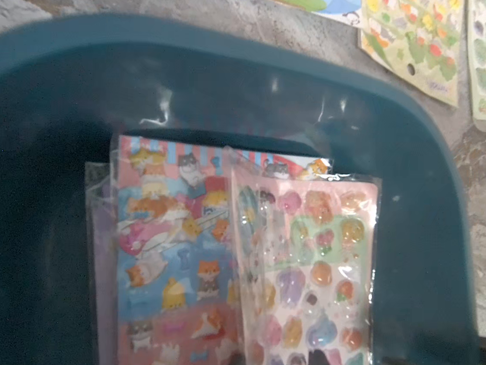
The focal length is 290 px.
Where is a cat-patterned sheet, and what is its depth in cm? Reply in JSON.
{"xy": [178, 290], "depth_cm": 10.2}
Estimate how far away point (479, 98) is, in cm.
22.5
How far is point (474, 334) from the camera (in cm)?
12.5
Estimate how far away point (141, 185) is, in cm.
9.8
